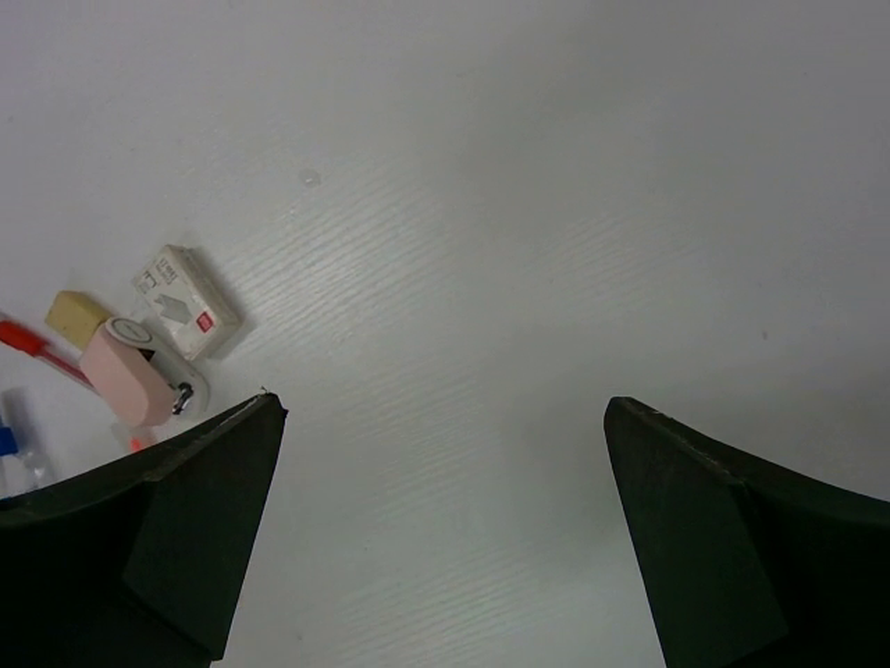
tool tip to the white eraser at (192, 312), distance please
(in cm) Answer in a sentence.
Distance from the claw tips to the white eraser at (192, 312) is estimated at 18.0 cm.

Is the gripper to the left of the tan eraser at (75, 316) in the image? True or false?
False.

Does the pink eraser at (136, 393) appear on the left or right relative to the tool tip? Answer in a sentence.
The pink eraser at (136, 393) is positioned to the gripper's left.

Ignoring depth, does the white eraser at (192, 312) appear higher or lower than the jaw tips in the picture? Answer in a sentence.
The white eraser at (192, 312) is higher in the picture.

